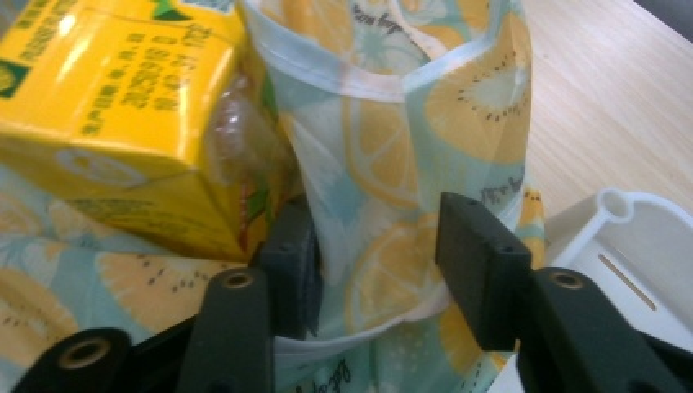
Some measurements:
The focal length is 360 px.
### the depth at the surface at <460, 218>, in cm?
8.5 cm.

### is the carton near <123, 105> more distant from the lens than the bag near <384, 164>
Nope.

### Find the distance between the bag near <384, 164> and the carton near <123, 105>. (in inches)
2.3 in.

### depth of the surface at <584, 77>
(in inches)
9.3 in.

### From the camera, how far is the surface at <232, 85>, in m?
0.076 m.

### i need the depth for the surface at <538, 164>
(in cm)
20.2 cm.

